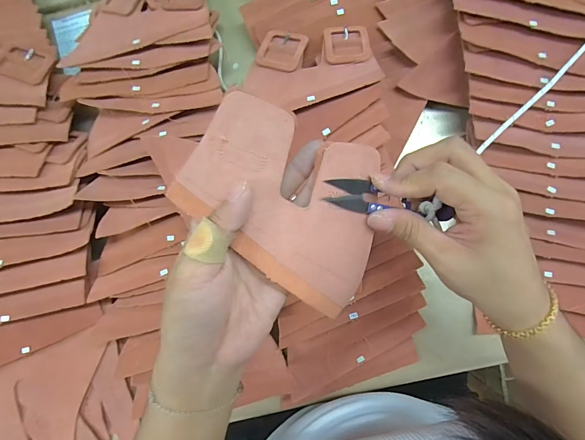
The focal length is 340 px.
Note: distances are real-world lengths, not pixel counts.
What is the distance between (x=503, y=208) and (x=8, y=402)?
0.506 metres

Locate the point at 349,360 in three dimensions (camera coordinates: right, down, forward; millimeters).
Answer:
(60, 148, 362)

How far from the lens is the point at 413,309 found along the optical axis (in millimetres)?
358

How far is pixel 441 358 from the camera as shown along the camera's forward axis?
371 mm

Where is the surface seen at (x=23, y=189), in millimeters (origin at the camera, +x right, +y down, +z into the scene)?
(-266, -30, 338)

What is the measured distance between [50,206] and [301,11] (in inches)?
13.02

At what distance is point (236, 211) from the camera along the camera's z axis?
0.191 meters

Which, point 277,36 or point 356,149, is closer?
point 356,149

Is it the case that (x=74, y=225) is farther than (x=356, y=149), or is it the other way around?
(x=74, y=225)

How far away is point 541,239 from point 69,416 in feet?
1.784

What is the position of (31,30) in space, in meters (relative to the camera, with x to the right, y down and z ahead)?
(-0.297, -0.215, 0.389)

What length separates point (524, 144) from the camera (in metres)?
0.351

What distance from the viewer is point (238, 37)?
0.416 meters

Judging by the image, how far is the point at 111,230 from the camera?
0.342 meters

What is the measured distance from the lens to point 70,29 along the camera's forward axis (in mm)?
420

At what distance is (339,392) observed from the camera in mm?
382

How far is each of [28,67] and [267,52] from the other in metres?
0.257

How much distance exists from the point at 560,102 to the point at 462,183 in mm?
247

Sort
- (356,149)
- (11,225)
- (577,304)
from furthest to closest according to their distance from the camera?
(577,304)
(11,225)
(356,149)

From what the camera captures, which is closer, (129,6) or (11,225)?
(11,225)

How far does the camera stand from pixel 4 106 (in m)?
0.351

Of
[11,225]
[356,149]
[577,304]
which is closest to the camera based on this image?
[356,149]

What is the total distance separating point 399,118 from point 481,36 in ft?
0.347
